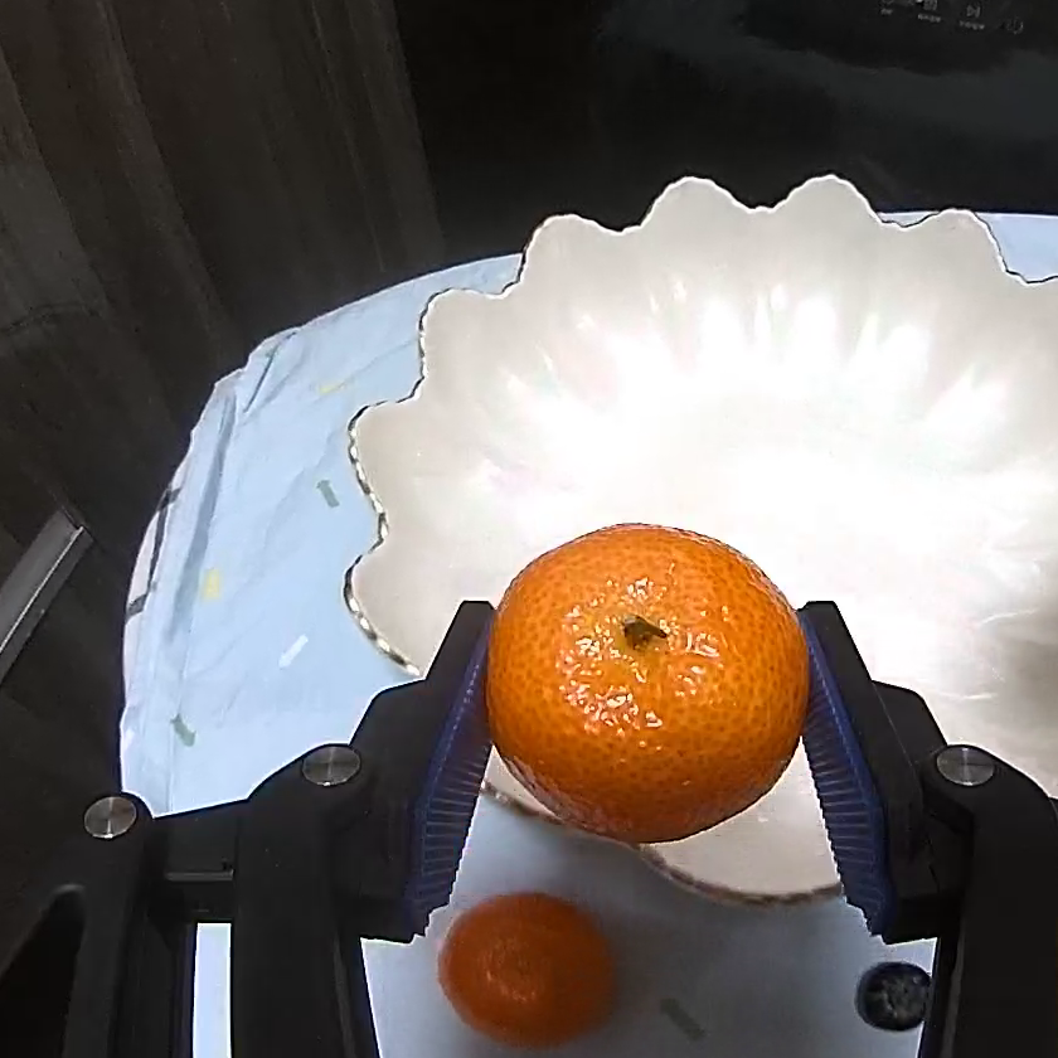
> Horizontally in the photo, is the path from the white scalloped bowl located at (923, 433) to the mandarin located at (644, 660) to the right or to the left?
Left
> Answer farther or closer: relative to the camera, which way must the mandarin move to reach the white scalloped bowl located at (923, 433)?
Farther
> From what you can see on screen, is the mandarin up or down from the white scalloped bowl located at (923, 433)?
Down
> Is the mandarin thinner than 0.08 m across? (yes/no)
Yes
